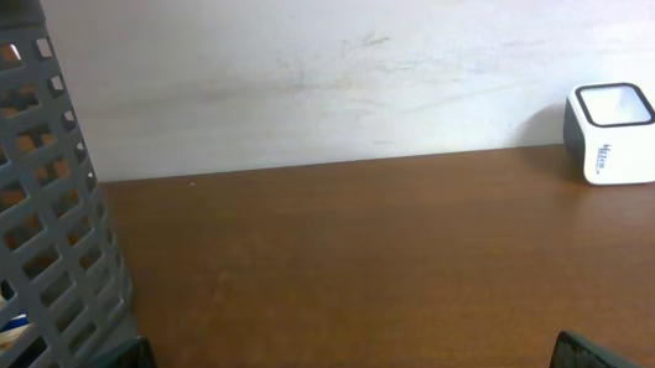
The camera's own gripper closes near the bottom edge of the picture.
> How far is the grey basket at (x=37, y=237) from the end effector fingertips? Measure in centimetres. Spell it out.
Twenty-five centimetres
